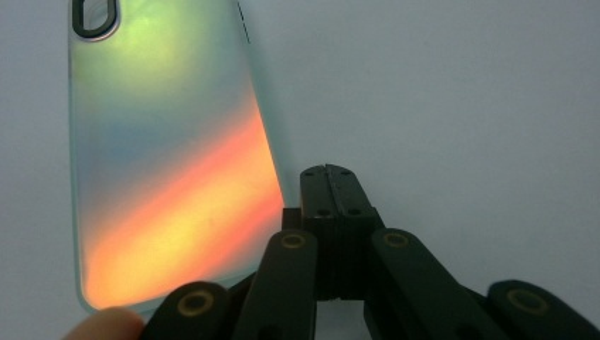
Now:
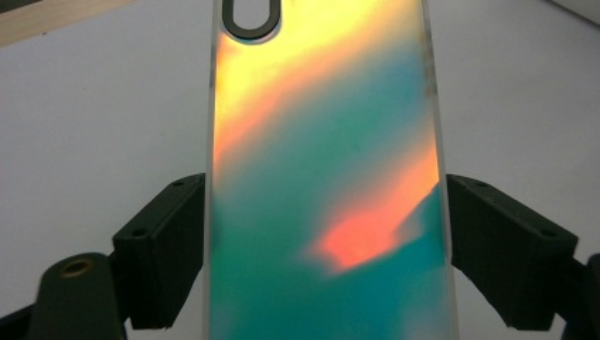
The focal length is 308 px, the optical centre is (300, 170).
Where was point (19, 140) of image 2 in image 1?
out of view
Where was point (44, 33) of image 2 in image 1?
out of view
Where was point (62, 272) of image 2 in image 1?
on the gripper
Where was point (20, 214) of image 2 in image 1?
out of view
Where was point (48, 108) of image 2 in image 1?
out of view
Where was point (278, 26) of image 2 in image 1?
moved
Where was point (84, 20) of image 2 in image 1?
out of view
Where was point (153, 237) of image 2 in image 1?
on the gripper
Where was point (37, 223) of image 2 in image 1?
out of view
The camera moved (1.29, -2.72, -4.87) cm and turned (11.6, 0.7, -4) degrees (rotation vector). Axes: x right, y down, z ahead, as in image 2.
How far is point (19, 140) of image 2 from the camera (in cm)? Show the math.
In image 1: out of view, so can't triangulate
Depth by eye ≈ 20.3 cm
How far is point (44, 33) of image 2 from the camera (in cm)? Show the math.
In image 1: out of view, so can't triangulate
Depth by eye ≈ 26.0 cm
